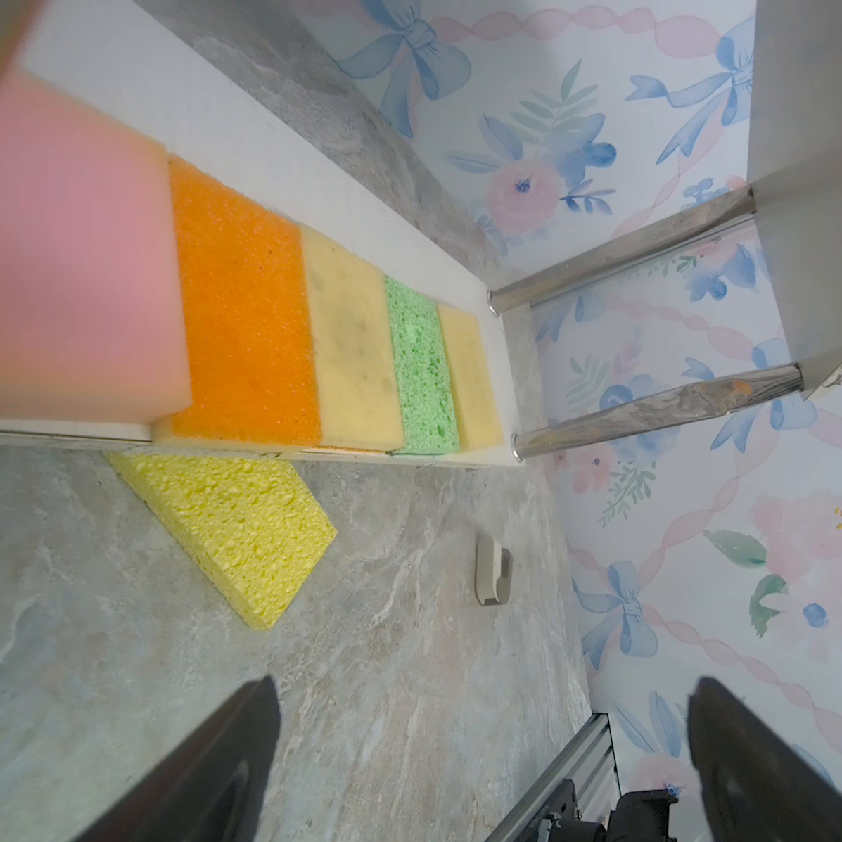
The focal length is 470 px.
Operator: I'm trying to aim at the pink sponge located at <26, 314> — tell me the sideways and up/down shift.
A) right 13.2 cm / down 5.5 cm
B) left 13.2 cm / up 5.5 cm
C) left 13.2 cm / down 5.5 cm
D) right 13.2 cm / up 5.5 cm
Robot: B)
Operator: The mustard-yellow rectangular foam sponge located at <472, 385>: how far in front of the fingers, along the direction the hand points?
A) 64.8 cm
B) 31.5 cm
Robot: B)
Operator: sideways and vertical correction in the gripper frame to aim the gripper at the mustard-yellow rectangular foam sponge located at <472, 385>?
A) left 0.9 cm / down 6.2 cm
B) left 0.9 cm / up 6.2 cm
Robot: A)
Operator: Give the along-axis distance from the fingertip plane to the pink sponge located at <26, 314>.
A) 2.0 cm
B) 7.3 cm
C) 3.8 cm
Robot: B)
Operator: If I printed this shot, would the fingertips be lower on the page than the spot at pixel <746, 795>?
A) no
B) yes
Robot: A)
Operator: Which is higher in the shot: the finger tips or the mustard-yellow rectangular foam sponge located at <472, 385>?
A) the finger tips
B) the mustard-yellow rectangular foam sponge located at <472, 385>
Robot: B)
